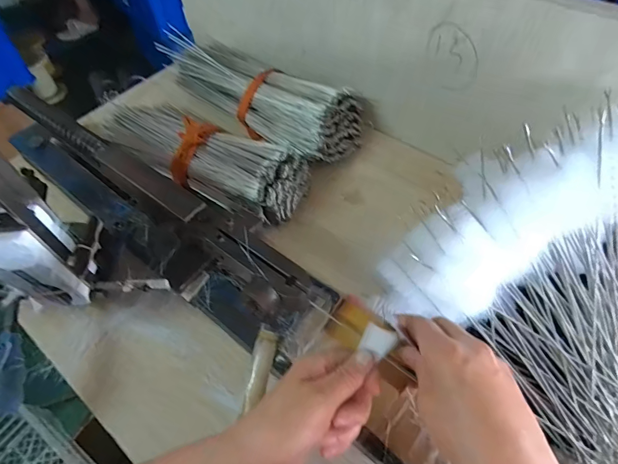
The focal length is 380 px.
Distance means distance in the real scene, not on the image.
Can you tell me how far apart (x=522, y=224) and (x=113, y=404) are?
1.633ft

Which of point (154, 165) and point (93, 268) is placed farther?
point (154, 165)

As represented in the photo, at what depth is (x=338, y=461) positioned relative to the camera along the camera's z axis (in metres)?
0.401

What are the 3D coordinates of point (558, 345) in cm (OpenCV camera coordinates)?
(25.9, 11.8, 40.0)

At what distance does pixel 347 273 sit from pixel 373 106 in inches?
11.75

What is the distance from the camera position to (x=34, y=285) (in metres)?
0.395

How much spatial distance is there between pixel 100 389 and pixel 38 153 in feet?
1.453

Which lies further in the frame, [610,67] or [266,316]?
[610,67]

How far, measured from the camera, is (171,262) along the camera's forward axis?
47.8 centimetres

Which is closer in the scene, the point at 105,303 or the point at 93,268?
the point at 93,268

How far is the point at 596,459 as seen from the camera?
15.15 inches

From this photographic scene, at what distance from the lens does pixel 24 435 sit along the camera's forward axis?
2.595 feet

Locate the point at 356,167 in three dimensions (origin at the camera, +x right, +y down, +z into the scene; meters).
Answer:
(0.080, -0.108, 0.635)

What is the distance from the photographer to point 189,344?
465 mm

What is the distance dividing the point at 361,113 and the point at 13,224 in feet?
1.712

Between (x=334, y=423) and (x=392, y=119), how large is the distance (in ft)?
1.709

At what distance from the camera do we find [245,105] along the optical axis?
657mm

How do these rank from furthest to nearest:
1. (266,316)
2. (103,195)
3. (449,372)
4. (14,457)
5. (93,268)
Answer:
(14,457) → (103,195) → (93,268) → (266,316) → (449,372)

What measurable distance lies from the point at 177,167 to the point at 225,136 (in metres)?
0.091

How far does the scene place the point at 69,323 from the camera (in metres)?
0.490

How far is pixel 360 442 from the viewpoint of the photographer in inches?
14.51

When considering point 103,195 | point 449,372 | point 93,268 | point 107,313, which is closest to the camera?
point 449,372

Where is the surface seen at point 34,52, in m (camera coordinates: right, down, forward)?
(-1.597, -1.044, 2.147)
